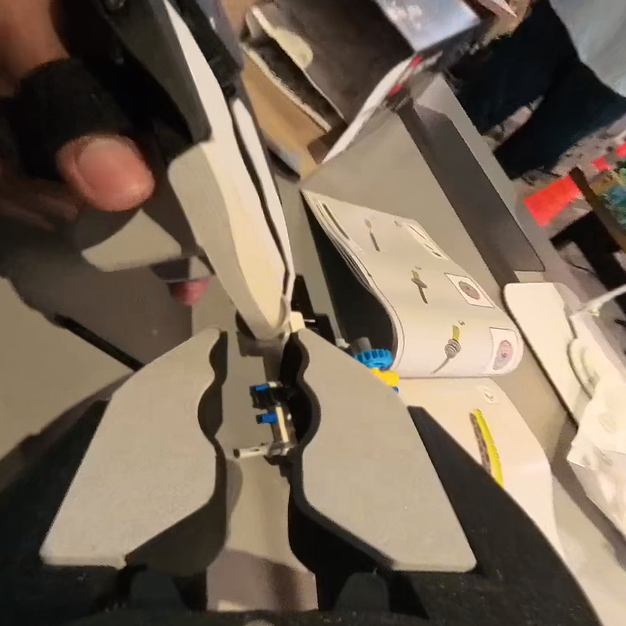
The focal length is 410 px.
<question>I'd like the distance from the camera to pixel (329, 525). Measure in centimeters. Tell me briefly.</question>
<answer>The depth of pixel (329, 525) is 6.5 centimeters.</answer>
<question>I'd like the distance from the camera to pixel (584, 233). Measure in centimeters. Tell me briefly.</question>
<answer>The depth of pixel (584, 233) is 160.2 centimeters.</answer>
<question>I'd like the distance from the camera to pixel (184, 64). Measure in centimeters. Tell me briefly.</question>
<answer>The depth of pixel (184, 64) is 10.8 centimeters.</answer>
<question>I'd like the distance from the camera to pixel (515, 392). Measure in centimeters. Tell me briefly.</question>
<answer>The depth of pixel (515, 392) is 35.7 centimeters.</answer>
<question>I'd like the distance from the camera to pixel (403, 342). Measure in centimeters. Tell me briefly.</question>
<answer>The depth of pixel (403, 342) is 24.3 centimeters.</answer>
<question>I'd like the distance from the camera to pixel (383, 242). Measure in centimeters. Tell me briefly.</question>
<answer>The depth of pixel (383, 242) is 32.9 centimeters.</answer>
